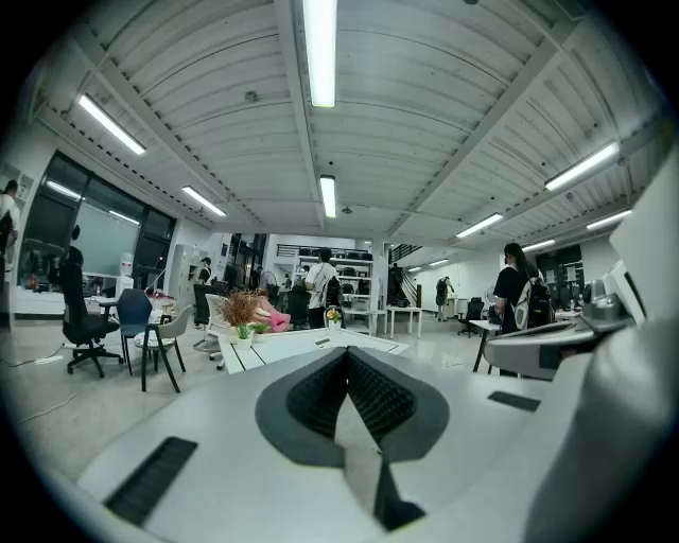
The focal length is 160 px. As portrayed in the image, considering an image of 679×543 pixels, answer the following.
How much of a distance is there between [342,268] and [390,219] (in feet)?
5.671

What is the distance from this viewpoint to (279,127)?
1431 mm

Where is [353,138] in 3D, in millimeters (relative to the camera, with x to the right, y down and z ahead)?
(129, -1600, 1611)

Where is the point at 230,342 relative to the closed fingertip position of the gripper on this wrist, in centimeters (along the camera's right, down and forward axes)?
(-49.7, 25.8, 47.2)

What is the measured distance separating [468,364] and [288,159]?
14.289 feet

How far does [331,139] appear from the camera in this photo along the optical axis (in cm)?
164.1

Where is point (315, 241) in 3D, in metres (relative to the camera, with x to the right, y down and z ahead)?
(-0.893, -0.964, 5.132)

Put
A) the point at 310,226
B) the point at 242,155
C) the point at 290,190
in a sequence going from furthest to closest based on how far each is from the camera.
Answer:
the point at 310,226 → the point at 290,190 → the point at 242,155

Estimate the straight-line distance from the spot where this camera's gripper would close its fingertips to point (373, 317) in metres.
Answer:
3.926

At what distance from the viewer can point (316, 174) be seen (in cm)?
216.3

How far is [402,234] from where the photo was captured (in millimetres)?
4444

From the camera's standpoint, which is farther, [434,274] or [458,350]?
[434,274]

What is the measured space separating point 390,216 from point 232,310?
365.6 centimetres

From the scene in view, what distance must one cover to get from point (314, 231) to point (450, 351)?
14.154ft

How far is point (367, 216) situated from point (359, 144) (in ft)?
6.649

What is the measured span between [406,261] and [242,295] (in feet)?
18.822

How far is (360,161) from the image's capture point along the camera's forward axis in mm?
1999

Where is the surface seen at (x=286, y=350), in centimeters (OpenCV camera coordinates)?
(-24.4, 34.8, 63.7)

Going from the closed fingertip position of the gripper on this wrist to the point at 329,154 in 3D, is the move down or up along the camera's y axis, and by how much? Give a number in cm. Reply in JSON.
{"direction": "up", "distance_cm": 162.6}

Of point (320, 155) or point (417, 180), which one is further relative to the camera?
point (417, 180)

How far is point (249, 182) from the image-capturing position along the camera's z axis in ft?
7.962

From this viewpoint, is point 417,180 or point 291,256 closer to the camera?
point 417,180

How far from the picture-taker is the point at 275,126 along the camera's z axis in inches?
55.56

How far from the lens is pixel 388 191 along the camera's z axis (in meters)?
2.628

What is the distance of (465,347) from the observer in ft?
9.355

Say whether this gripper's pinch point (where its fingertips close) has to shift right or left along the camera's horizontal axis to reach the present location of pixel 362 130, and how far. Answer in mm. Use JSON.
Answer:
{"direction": "right", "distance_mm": 213}

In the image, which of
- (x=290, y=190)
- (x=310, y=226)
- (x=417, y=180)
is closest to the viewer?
(x=417, y=180)
